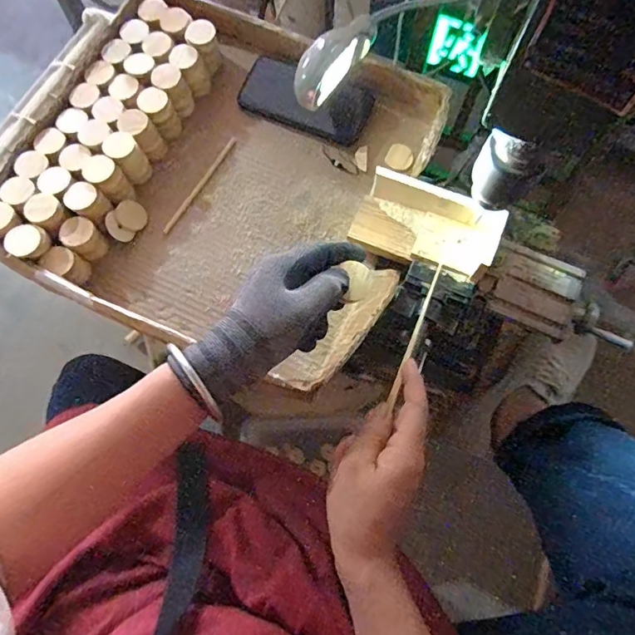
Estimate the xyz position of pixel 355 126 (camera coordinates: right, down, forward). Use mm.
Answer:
(47, -235, 585)

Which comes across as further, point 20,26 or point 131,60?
point 20,26

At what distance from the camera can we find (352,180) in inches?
22.42

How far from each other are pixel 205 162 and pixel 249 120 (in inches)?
3.18

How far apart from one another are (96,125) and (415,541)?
0.641 m

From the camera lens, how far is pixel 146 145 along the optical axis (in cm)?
55.5

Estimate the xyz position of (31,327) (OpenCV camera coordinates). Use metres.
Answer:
(-0.718, 0.026, 1.193)

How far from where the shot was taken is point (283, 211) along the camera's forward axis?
1.845 ft

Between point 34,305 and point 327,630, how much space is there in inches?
42.83

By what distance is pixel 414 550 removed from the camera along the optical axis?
2.012 feet

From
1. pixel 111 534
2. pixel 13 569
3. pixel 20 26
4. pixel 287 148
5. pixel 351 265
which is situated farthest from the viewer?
pixel 20 26

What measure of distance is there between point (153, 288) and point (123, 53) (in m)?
0.293

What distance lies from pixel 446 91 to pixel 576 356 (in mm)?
431

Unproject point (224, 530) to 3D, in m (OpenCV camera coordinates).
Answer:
(-0.093, 0.215, 0.478)

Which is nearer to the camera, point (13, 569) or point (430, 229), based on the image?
point (13, 569)

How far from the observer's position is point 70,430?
1.091ft

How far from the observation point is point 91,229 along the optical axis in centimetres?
51.3

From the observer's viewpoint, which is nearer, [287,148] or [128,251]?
[128,251]

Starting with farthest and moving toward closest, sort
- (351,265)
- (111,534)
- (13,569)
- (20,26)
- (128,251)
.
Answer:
(20,26) → (128,251) → (111,534) → (351,265) → (13,569)

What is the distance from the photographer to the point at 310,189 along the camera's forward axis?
57.1 centimetres

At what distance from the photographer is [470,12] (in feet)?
2.181

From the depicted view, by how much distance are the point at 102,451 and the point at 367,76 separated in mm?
502

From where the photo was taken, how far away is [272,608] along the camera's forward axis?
429mm
